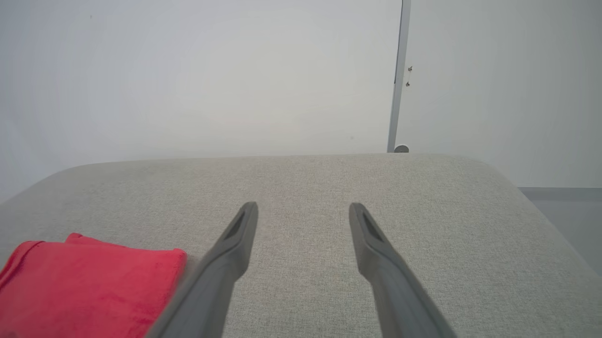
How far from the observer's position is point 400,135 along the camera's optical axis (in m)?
0.684

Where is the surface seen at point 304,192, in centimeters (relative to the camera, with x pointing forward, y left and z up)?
(36.8, -0.8, -3.8)

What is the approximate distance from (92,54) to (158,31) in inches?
8.80

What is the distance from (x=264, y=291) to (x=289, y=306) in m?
0.032

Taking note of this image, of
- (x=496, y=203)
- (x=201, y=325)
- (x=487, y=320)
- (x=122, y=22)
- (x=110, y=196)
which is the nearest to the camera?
(x=201, y=325)

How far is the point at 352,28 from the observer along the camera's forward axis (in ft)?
1.719

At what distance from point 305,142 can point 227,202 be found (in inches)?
14.80

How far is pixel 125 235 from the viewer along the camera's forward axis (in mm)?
329

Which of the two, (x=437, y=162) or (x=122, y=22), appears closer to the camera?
(x=437, y=162)

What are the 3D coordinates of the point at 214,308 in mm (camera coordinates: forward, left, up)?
(68, 25, -41)

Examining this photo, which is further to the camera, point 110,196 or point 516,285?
point 110,196

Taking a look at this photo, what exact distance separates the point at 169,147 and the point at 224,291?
0.784 meters

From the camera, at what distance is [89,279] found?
22.5 centimetres

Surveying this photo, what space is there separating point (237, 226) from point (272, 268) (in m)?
0.191

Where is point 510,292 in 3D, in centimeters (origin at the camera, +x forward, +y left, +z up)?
(21.6, -20.6, -12.1)

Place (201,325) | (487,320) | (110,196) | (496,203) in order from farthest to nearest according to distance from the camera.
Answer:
(110,196)
(496,203)
(487,320)
(201,325)

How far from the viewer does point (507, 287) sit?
220mm

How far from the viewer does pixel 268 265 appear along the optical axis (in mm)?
266

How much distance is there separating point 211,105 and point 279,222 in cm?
48.3

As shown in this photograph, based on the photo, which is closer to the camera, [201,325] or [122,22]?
[201,325]

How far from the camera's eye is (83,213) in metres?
0.391

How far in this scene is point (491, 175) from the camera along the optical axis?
379 mm

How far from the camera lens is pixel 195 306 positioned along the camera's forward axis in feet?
0.210
